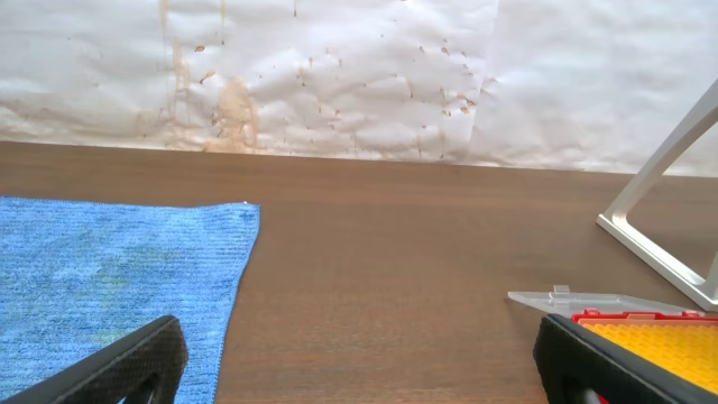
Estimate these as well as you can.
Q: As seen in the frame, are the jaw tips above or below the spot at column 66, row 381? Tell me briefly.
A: In the frame, the jaw tips are above the spot at column 66, row 381.
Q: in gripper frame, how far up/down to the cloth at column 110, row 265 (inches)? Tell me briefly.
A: You'd move 5.3 inches down.
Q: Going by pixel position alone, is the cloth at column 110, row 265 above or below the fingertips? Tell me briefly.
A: In the camera image, the cloth at column 110, row 265 is above the fingertips.
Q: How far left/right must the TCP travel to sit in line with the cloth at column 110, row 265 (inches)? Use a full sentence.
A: For the fingers to line up with the cloth at column 110, row 265, the hand should shift 9.7 inches left.
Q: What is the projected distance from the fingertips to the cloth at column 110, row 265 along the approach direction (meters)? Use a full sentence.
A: For the fingertips to be even with the cloth at column 110, row 265, the arm must advance 0.198 meters.
